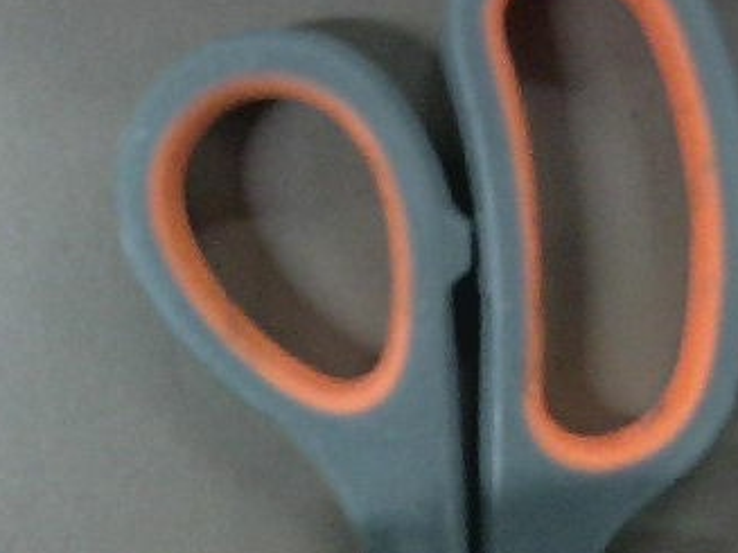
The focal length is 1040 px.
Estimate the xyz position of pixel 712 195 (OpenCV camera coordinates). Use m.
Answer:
(0.043, -0.010, 0.132)

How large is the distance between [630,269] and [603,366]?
14 mm

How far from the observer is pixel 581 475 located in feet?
0.429

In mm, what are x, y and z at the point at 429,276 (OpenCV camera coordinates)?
(8, 0, 132)

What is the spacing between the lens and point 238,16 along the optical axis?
0.469 ft

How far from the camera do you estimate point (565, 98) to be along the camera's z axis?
139 mm

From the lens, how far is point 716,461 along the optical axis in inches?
5.51

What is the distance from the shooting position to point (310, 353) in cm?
14.4

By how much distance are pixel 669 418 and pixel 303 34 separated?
0.068 meters

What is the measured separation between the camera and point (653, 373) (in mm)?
140

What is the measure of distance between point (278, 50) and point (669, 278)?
5.9 centimetres

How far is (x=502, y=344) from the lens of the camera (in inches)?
5.19

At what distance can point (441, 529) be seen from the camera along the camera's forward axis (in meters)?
0.130
